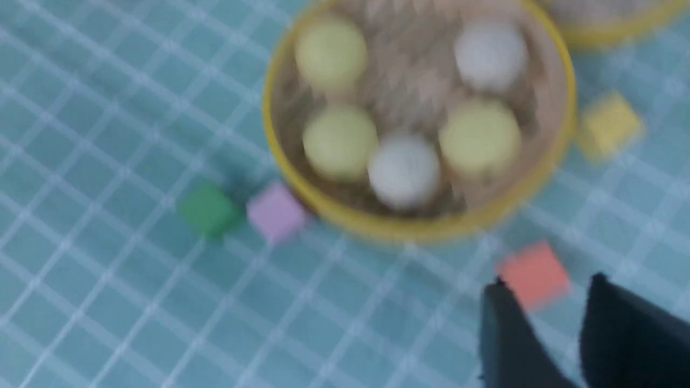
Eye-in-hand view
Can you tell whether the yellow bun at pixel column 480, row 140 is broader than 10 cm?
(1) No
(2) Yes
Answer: (1) No
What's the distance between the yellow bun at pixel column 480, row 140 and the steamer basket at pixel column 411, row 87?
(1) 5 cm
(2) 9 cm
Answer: (2) 9 cm
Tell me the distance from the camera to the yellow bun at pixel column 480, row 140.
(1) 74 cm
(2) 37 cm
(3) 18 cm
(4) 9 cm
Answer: (2) 37 cm
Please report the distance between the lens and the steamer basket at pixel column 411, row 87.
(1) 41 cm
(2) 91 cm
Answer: (1) 41 cm
